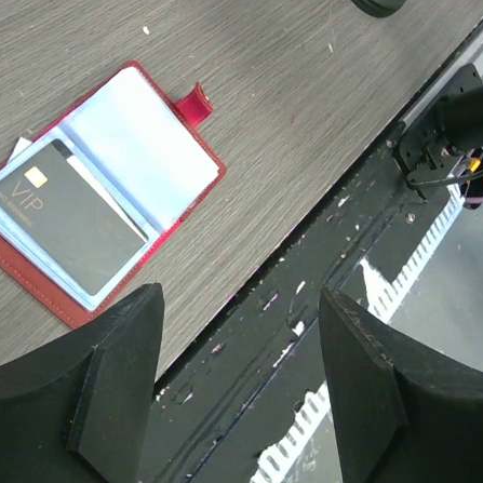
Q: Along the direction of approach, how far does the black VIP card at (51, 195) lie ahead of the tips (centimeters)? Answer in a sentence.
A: The black VIP card at (51, 195) lies ahead of the gripper tips, along the gripper axis, by 11.5 cm.
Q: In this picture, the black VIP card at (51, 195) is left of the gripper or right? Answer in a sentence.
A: Relative to my fingers, the black VIP card at (51, 195) is on my left.
